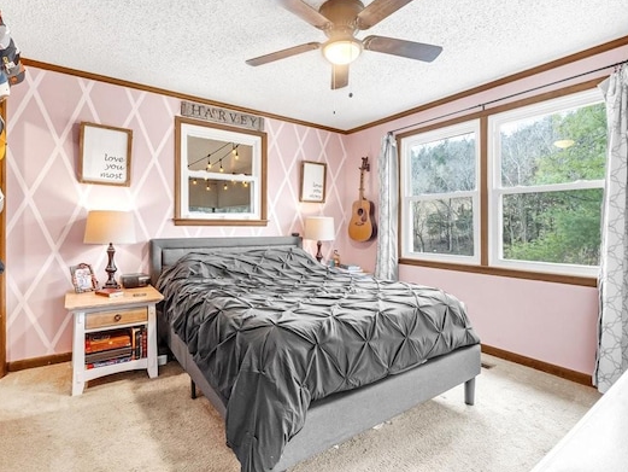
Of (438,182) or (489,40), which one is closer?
(489,40)

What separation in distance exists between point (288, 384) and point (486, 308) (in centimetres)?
258

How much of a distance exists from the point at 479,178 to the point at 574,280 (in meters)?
1.20

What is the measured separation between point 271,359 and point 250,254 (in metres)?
2.05

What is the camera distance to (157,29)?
2352mm

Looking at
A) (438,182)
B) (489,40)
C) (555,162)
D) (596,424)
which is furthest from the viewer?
(438,182)

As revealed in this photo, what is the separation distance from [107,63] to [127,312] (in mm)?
1989

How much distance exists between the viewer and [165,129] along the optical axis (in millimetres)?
3429

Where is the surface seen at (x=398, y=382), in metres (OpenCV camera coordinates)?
(0.44, 0.77, 1.91)

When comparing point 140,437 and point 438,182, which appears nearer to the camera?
point 140,437

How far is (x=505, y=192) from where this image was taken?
3325mm

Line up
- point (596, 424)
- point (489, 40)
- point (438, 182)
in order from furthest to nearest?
1. point (438, 182)
2. point (489, 40)
3. point (596, 424)

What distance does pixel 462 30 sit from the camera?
245 centimetres

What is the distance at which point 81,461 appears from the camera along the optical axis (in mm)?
1768

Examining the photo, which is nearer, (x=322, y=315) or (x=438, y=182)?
(x=322, y=315)

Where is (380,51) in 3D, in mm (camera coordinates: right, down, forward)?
(403, -1128, 2185)

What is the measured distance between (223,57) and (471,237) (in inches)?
111

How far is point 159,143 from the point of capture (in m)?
3.40

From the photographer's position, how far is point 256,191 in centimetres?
406

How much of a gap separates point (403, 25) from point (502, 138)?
1.60 meters

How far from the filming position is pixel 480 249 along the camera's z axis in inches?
137

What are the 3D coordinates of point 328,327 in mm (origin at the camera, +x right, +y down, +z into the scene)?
(68, 443, 1735)

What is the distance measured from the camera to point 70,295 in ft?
9.00
